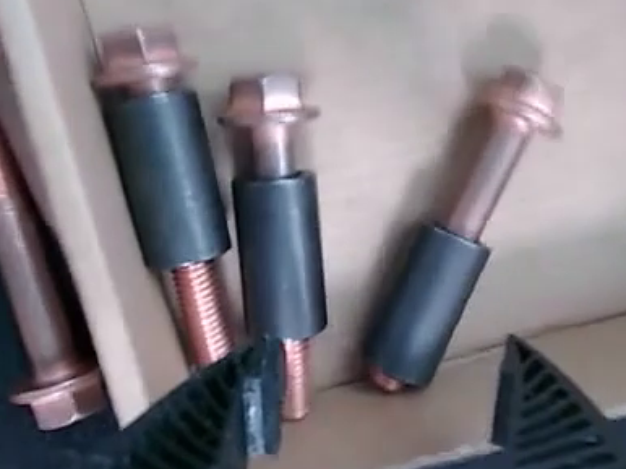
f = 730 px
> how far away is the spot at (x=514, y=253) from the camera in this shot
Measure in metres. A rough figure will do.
0.19
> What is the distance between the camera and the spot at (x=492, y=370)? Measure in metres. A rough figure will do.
0.18
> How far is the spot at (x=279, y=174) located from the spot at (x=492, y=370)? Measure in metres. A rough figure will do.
0.07
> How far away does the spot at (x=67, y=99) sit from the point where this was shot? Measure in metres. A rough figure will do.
0.13
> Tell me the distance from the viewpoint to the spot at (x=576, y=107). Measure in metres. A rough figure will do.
0.18
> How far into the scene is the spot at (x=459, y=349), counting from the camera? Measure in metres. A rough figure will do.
0.19
